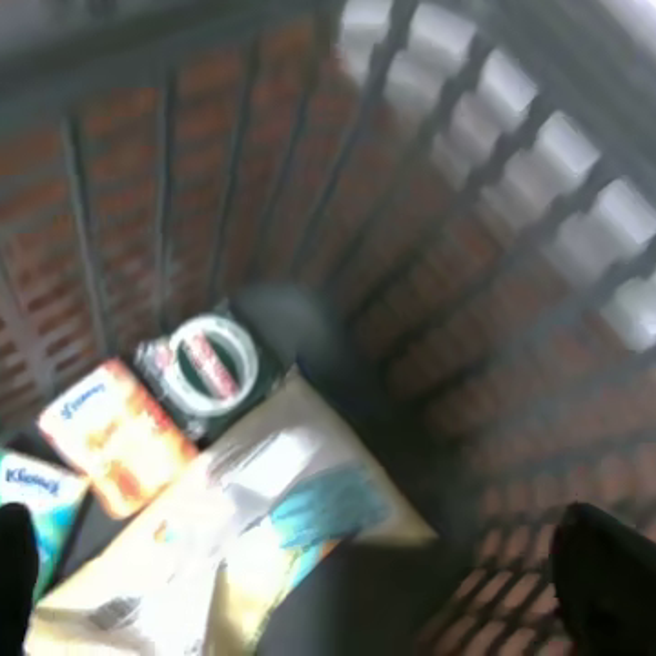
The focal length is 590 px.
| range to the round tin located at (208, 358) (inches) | 14.6 |
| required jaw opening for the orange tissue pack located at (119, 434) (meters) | 0.076 |
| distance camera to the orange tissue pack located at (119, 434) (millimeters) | 331 |
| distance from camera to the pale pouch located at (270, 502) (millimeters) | 344 |
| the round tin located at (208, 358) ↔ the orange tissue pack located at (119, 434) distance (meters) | 0.072 |
